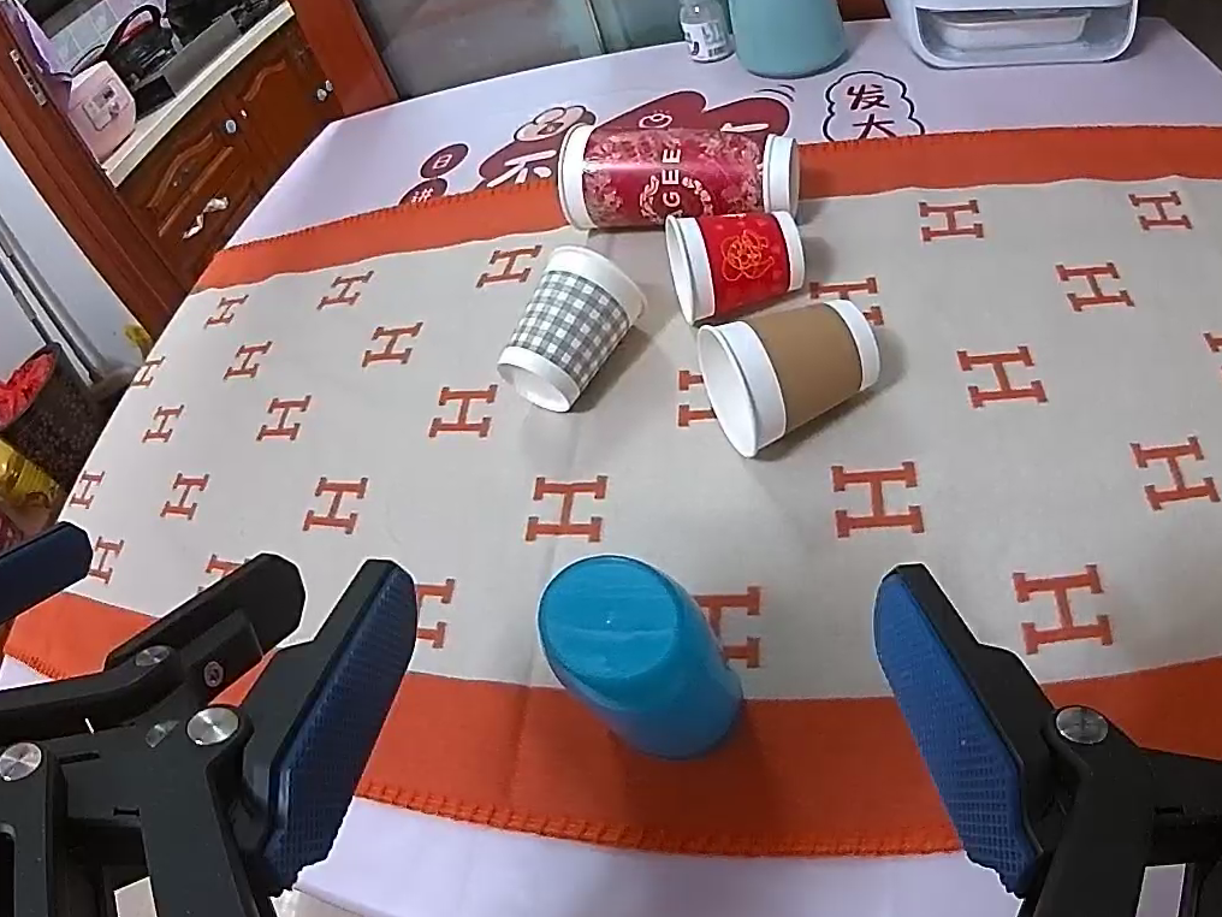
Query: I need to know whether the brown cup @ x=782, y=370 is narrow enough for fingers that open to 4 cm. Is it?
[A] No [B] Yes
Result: [A] No
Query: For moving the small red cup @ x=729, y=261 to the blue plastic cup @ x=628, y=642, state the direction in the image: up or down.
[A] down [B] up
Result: [A] down
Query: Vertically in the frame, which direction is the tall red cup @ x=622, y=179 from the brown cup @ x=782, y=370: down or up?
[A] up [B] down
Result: [A] up
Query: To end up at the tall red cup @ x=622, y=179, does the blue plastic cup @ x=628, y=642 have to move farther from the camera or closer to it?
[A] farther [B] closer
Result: [A] farther
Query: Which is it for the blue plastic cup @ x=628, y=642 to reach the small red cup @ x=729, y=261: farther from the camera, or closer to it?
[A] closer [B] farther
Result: [B] farther
